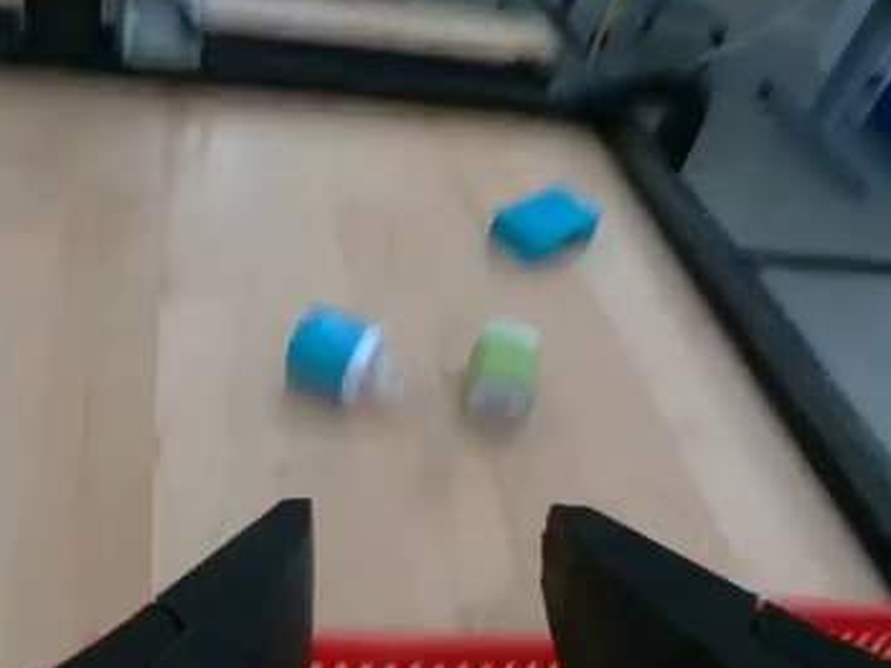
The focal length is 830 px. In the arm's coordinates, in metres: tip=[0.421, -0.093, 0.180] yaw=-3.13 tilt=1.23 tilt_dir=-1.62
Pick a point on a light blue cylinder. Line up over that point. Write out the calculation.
Light blue cylinder: at (333, 354)
Spot straight below the gripper: below the picture
Gap right in the picture: about 0.005 m
Gap up in the picture: about 0.200 m
Picture right, in the arm's axes = (cos(yaw), sin(yaw)) = (cos(-3.13), sin(-3.13)) = (-1.000, -0.012)
Picture up, in the arm's axes = (-sin(yaw), cos(yaw)) = (0.012, -1.000)
Move = gap right * picture right + gap up * picture up = 0.005 * (-1.000, -0.012) + 0.200 * (0.012, -1.000) = (-0.003, -0.200) m
Target = tip + move = (0.421, -0.093) + (-0.003, -0.200) = (0.418, -0.293) m
Distance to move = sqrt((-0.003)^2 + (-0.200)^2) = 0.200 m
Already lined up (within 0.02 m)? 0.200 >= 0.02, so no
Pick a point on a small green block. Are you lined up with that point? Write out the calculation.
Small green block: at (501, 369)
Spot straight below the gripper: below the picture
Gap right in the picture: about 0.077 m
Gap up in the picture: about 0.204 m
Picture right, in the arm's axes = (cos(yaw), sin(yaw)) = (cos(-3.13), sin(-3.13)) = (-1.000, -0.012)
Picture up, in the arm's axes = (-sin(yaw), cos(yaw)) = (0.012, -1.000)
Move = gap right * picture right + gap up * picture up = 0.077 * (-1.000, -0.012) + 0.204 * (0.012, -1.000) = (-0.075, -0.205) m
Target = tip + move = (0.421, -0.093) + (-0.075, -0.205) = (0.346, -0.298) m
Distance to move = sqrt((-0.075)^2 + (-0.205)^2) = 0.218 m
Lined up (within 0.02 m)? 0.218 >= 0.02, so no
